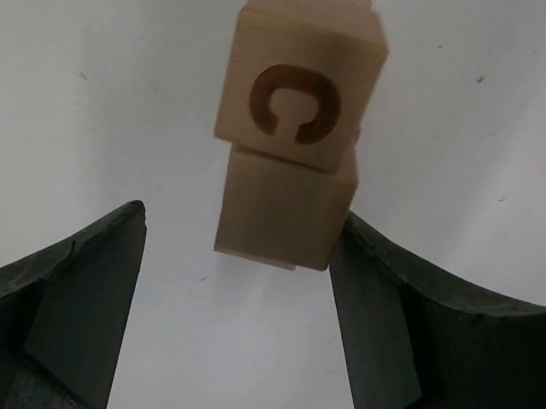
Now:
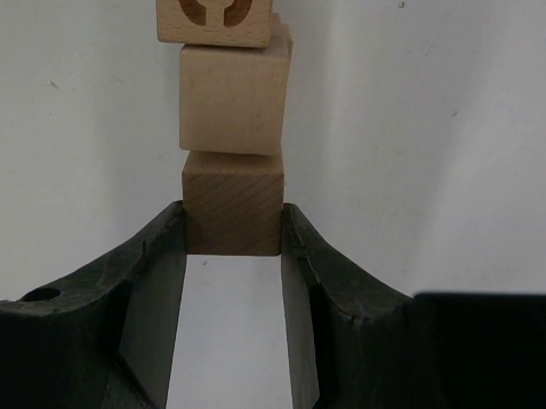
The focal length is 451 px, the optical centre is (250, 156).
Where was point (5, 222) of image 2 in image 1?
[8, 196]
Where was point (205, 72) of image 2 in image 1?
[259, 180]
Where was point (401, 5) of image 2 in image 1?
[479, 79]
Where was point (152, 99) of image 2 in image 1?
[184, 114]
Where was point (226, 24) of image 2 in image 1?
[298, 140]
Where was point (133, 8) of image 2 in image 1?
[184, 17]
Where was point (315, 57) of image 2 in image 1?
[370, 112]
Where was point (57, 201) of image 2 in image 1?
[65, 189]
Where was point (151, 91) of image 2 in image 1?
[185, 106]
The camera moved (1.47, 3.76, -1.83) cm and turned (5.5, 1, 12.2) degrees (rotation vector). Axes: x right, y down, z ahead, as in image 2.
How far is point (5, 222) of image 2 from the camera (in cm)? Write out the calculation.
In image 1: (8, 196)
Lens distortion: small
With the camera's turn undone = (8, 196) rotated by (-5.5, -1, -12.2) degrees = (12, 293)
Parallax in y = 293 − 222 = 71 px
Pixels from centre = 293 − 156 = 137 px
Depth = (focal length × move down − pixels from centre × move ahead) ÷ parallax = (451 × 3.76 − 137 × (-1.83)) ÷ 71 = (1695.76 − (-250.71)) ÷ 71 = 1946.47 ÷ 71 = 27.4 cm
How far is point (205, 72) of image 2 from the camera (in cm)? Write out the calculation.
In image 1: (259, 180)
Lens distortion: small
With the camera's turn undone = (259, 180) rotated by (-5.5, -1, -12.2) degrees = (261, 222)
Parallax in y = 222 − 72 = 150 px
Pixels from centre = 222 − 156 = 66 px
Depth = (focal length × move down − pixels from centre × move ahead) ÷ parallax = (451 × 3.76 − 66 × (-1.83)) ÷ 150 = (1695.76 − (-120.78)) ÷ 150 = 1816.54 ÷ 150 = 12.1 cm
